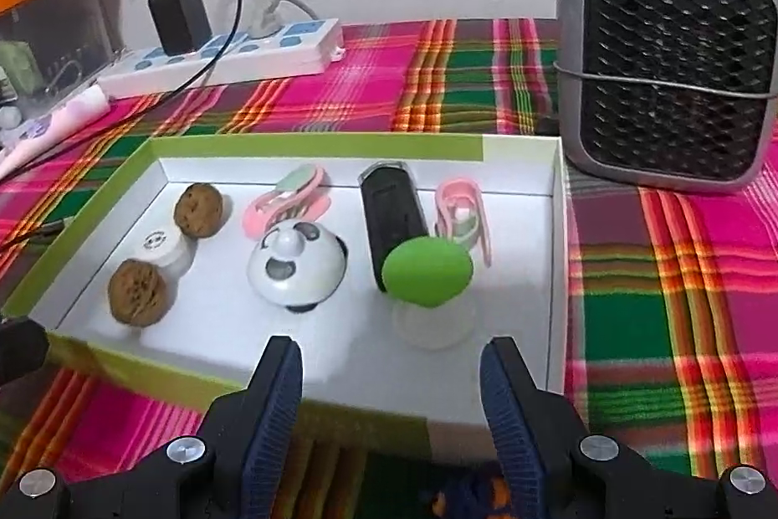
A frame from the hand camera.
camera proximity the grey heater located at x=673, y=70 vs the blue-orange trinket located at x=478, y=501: The blue-orange trinket
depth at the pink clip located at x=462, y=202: 235 mm
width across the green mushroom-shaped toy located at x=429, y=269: 26 mm
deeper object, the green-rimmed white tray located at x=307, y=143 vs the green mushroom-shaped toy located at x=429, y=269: The green-rimmed white tray
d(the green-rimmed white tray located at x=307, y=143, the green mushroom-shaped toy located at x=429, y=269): 114 mm
